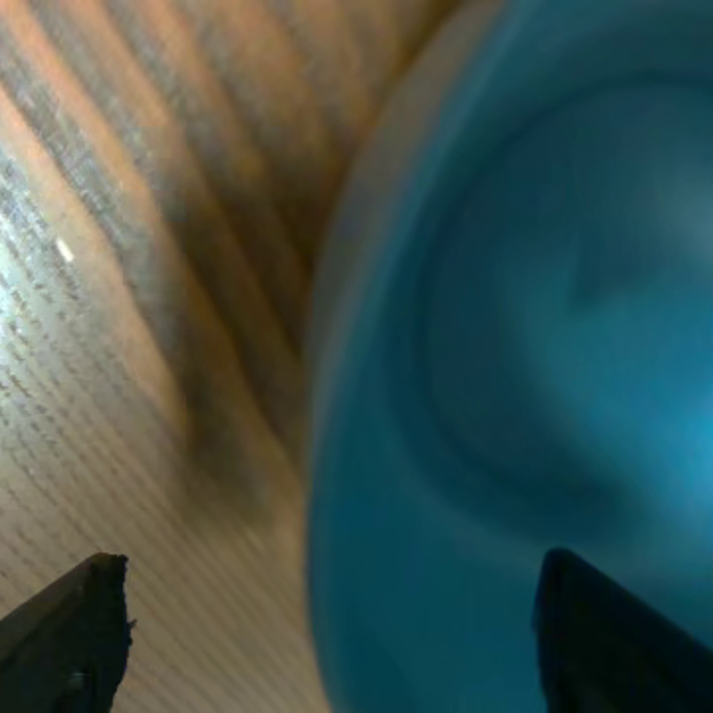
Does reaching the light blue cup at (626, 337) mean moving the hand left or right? Going by the photo, right.
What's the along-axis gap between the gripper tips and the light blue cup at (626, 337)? Looks like 2 inches.
